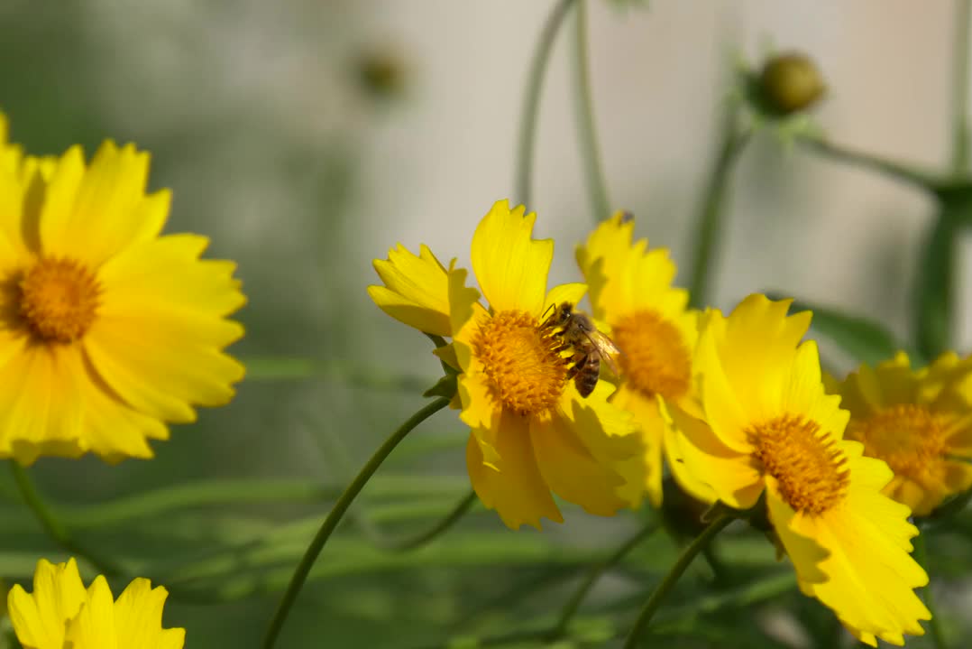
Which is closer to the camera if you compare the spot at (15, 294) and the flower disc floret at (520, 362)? The flower disc floret at (520, 362).
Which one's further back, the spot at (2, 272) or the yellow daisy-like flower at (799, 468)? The spot at (2, 272).
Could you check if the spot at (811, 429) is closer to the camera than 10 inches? Yes.
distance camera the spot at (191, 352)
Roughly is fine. 21 centimeters.
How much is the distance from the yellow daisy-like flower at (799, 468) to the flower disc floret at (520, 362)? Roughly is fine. 3 centimeters.
